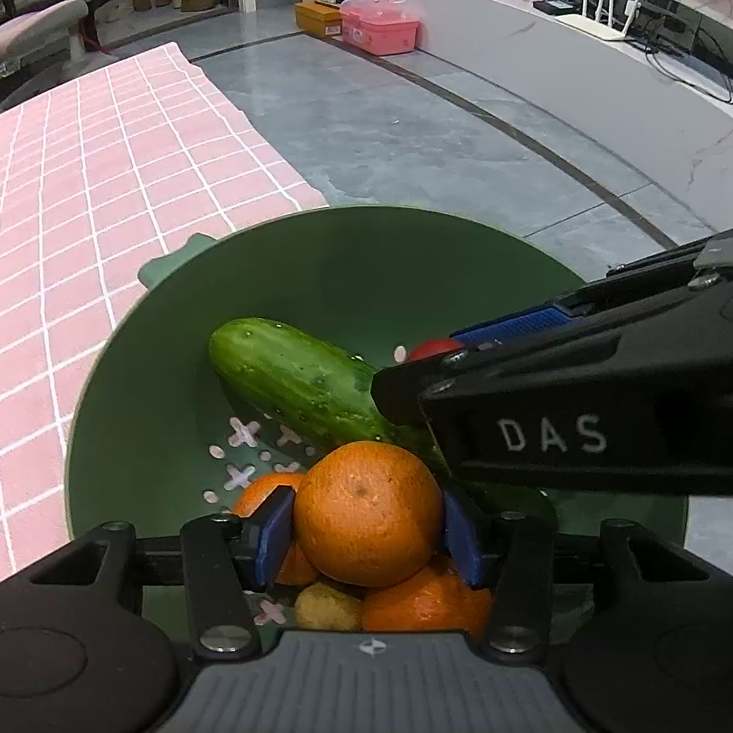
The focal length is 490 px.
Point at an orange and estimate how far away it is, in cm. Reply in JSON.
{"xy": [366, 510], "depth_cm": 13.1}
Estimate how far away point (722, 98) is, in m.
0.85
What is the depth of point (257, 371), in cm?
17.8
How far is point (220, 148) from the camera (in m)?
0.37
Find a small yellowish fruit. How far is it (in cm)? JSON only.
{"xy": [327, 608], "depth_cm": 15.9}
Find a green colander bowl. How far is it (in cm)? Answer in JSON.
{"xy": [343, 270], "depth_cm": 20.8}
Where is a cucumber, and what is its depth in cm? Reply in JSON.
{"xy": [291, 378], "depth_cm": 17.5}
